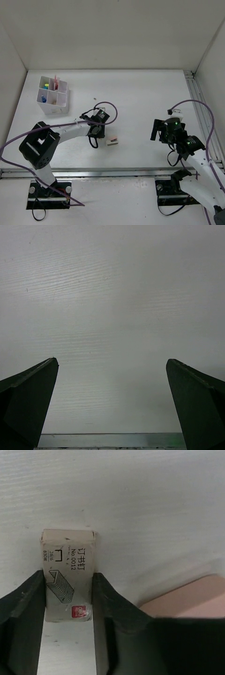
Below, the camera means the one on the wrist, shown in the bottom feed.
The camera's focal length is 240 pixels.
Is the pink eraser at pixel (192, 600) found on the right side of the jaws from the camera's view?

yes

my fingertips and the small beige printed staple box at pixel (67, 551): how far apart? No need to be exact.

1 in

